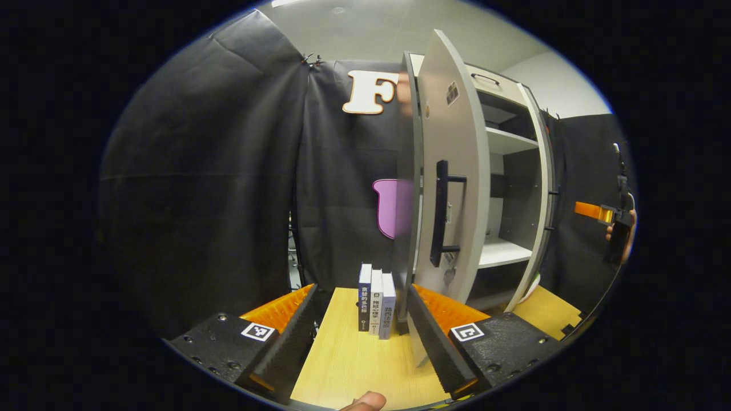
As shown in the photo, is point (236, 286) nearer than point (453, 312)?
No

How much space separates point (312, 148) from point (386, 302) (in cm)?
69.1

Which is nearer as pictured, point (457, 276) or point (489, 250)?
point (457, 276)

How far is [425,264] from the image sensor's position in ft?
1.162

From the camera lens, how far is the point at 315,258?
747 mm

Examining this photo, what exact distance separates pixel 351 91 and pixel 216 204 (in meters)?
0.743

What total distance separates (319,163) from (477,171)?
66.0 centimetres

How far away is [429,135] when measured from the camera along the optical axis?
1.105 ft

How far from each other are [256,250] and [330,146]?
53.6cm

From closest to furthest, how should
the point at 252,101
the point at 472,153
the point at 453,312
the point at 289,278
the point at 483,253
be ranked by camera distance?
the point at 453,312
the point at 472,153
the point at 252,101
the point at 483,253
the point at 289,278

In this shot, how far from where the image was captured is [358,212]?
772 mm

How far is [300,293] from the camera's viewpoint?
126 mm

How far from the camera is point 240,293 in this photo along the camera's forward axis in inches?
15.46

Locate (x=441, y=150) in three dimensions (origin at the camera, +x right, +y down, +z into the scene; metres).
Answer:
(0.128, -0.109, 0.272)

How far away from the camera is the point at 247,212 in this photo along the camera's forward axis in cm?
44.3

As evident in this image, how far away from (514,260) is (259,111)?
0.946 meters

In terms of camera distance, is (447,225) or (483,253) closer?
(447,225)

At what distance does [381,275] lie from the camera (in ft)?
1.908

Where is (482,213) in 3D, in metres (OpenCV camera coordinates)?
(0.123, 0.006, 0.163)

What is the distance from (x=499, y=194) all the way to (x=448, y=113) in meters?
0.646

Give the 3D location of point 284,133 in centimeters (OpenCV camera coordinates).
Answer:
(-28.7, -30.3, 56.2)

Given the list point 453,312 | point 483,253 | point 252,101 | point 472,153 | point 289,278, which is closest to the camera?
point 453,312

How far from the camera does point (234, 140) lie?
0.367 meters
